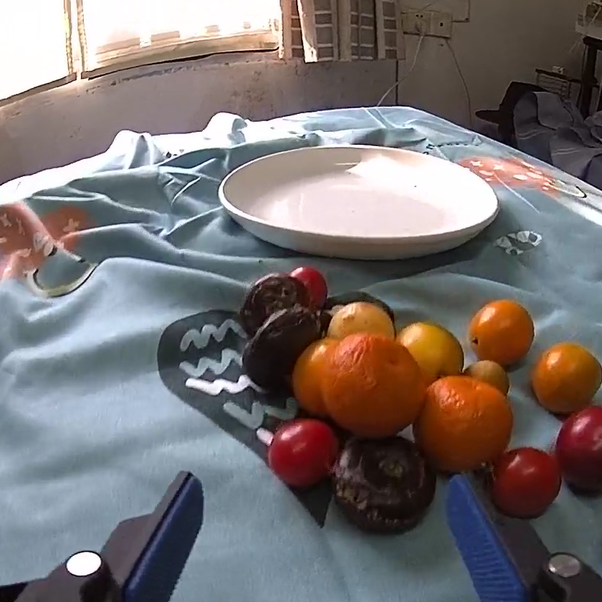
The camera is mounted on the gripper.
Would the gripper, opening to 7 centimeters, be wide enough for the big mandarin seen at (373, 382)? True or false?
True
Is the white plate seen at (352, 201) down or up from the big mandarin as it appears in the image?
Up
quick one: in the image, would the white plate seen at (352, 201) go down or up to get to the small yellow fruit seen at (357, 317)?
Down
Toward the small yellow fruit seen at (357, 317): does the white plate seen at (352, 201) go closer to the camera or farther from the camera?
Closer
